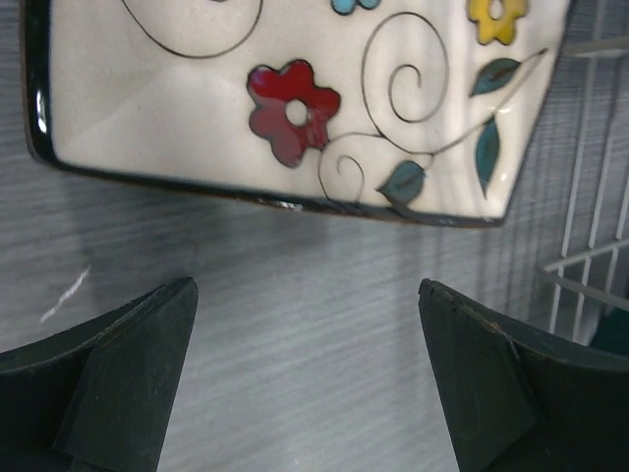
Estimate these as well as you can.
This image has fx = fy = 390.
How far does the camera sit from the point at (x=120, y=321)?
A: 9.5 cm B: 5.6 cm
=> A
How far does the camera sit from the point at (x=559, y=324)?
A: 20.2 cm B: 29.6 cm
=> B
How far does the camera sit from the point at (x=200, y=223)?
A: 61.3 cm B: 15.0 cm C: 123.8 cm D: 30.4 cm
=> B
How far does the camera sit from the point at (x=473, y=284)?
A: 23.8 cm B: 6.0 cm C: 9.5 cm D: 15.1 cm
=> A
